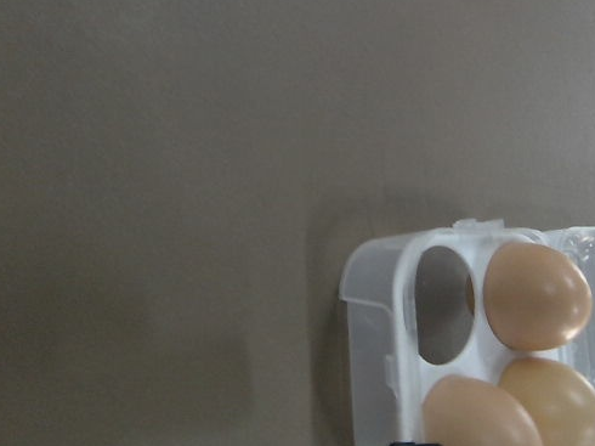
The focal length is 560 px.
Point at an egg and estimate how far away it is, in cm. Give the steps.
Pixel: (537, 292)
Endpoints: (483, 297), (590, 297)
Apparent size = 590 - 483 = 107 px
Real size ≈ 4.0 cm
Distance from the camera = focal length * real size / apparent size = 560 * 4.0 / 107 = 20.9 cm
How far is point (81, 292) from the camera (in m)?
0.151
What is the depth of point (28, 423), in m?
0.138
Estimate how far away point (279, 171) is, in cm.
20.1
